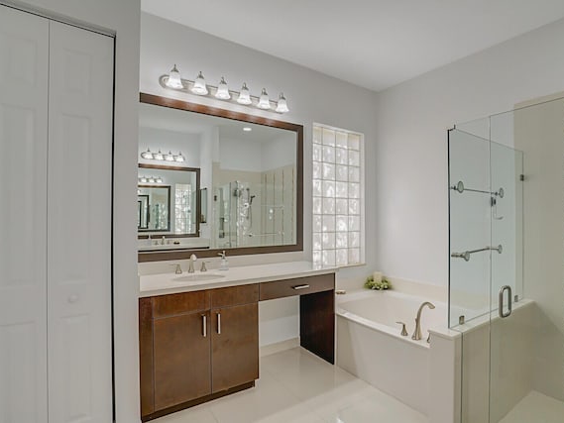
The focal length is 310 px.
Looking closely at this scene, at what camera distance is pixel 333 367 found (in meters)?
2.66

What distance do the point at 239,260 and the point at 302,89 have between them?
5.87 feet

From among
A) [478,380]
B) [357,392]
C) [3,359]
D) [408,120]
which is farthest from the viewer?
[408,120]

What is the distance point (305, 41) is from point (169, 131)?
1.37m

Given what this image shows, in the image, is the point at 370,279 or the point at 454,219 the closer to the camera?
the point at 454,219

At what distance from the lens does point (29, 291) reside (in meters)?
1.49

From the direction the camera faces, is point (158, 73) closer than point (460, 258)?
No

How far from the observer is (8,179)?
57.4 inches

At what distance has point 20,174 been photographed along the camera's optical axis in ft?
4.86

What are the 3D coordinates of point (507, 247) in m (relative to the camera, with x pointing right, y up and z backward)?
(1.54, -0.24, -2.09)

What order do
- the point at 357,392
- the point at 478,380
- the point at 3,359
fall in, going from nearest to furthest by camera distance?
the point at 3,359, the point at 478,380, the point at 357,392

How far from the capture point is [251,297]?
226cm

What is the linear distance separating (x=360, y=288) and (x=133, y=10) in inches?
124

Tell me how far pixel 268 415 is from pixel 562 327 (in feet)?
6.61

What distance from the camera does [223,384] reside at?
2.16 meters

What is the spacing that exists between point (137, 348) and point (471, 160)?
7.71 ft

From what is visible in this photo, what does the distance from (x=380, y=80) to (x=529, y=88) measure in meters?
1.38

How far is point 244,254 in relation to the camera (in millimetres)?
2822

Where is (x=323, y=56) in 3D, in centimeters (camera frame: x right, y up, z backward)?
(39, 145, -292)

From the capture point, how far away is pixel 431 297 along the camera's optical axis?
3091mm

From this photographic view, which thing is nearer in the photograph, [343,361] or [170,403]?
[170,403]

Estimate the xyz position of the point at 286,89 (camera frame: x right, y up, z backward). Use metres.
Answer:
(0.05, 1.18, -3.04)

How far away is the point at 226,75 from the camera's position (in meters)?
2.72
